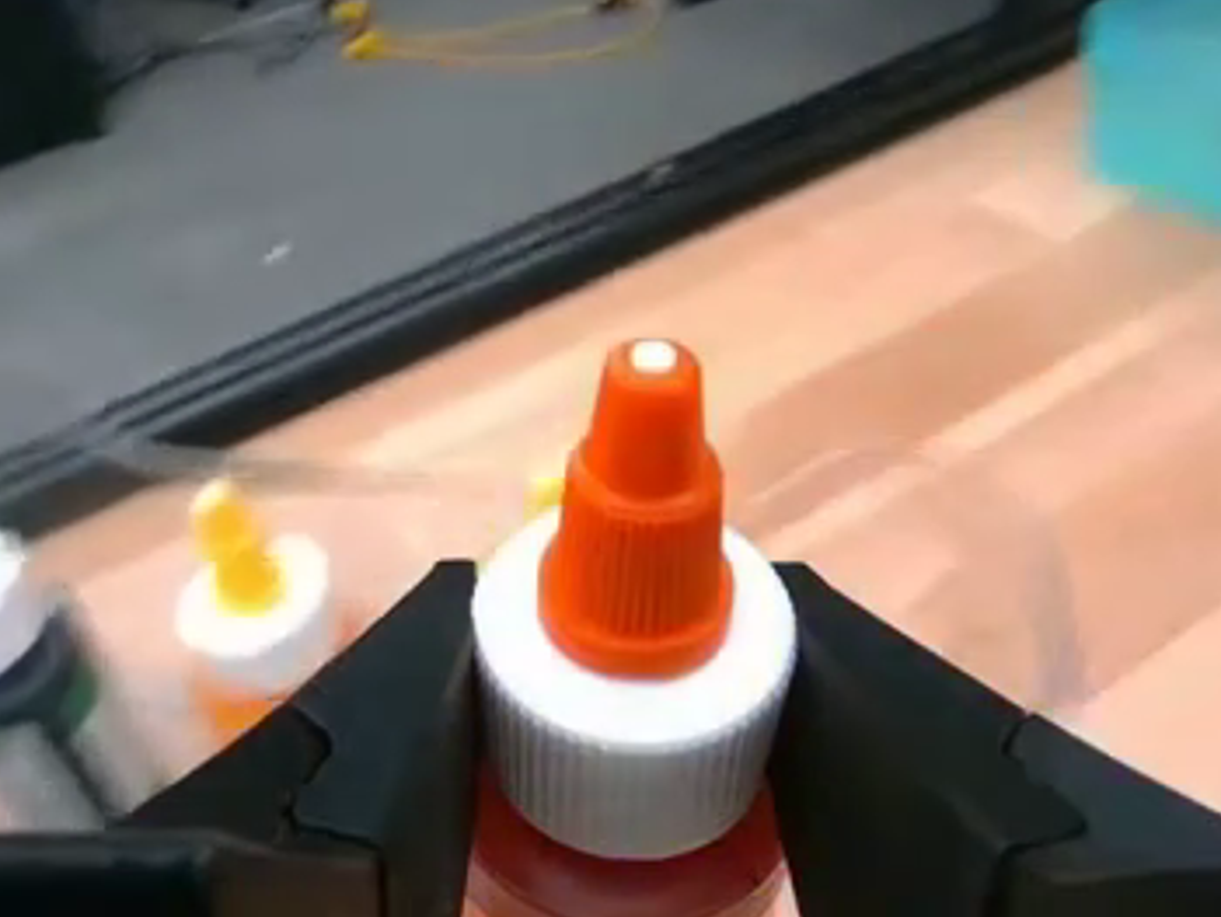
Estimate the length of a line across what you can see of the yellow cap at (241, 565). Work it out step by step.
Physical size ≈ 2.6 cm
Endpoints: (206, 484), (261, 612)
Size in pixels = √((261 - 206)² + (612 - 484)²) = 139 px
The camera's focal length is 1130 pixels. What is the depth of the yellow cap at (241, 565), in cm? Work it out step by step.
Distance from the camera = focal length × physical size / size in pixels = 1130 × 2.6 / 139 = 21.1 cm
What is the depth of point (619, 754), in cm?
8.4
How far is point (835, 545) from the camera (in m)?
0.338
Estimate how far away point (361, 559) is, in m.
0.355
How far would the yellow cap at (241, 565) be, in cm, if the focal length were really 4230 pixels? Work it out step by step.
Distance from the camera = focal length × physical size / size in pixels = 4230 × 2.6 / 139 = 79.1 cm
